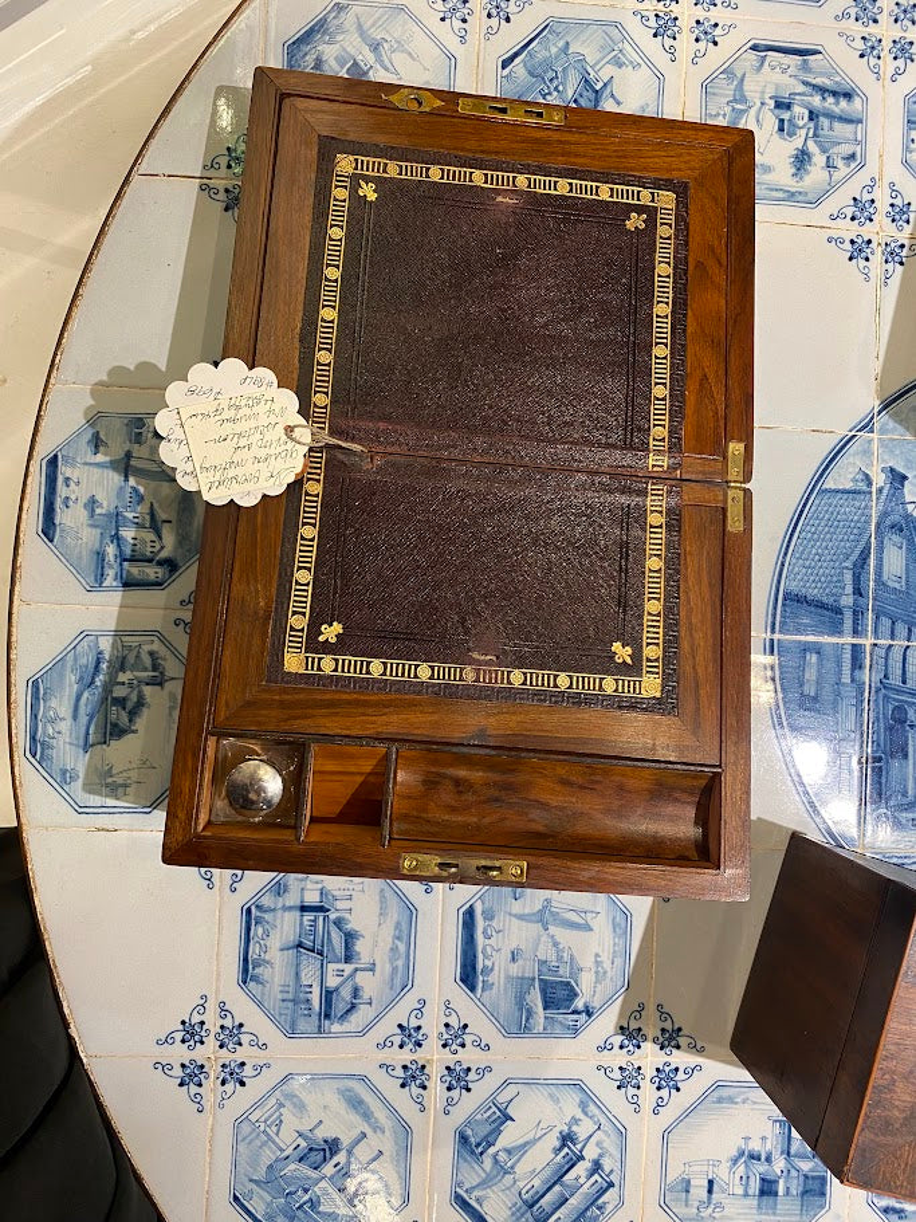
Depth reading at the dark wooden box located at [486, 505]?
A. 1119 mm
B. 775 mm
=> B.
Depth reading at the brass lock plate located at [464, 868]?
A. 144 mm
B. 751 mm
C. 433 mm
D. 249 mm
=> B.
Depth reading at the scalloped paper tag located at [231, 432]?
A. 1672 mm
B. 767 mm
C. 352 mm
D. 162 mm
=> B.
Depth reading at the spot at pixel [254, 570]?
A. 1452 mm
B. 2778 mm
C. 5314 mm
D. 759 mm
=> D.
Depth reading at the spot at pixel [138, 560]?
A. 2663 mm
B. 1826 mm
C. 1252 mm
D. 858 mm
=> D.
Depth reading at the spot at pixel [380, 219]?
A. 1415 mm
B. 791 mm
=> B.
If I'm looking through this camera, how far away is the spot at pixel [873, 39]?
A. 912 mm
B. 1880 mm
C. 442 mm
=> A.
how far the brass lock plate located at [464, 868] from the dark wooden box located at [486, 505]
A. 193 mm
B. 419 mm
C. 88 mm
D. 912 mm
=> A.
